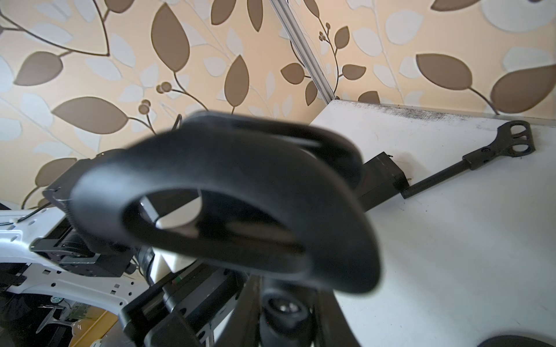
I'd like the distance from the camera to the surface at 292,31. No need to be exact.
65cm

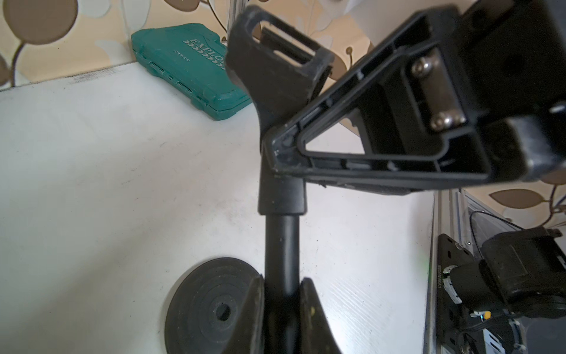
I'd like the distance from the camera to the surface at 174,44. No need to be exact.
41cm

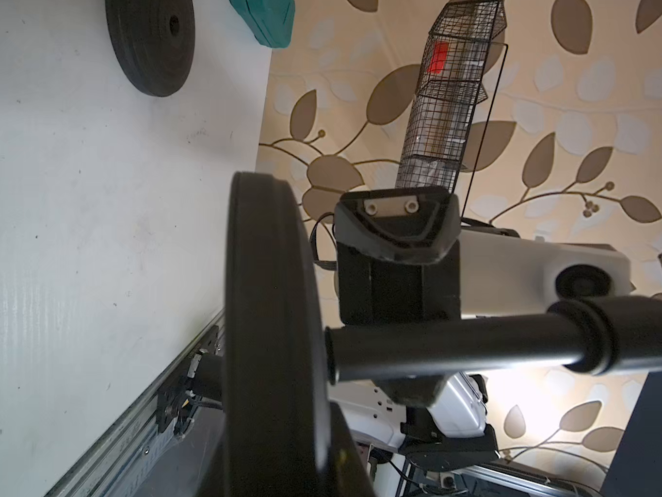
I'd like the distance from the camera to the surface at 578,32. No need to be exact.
70cm

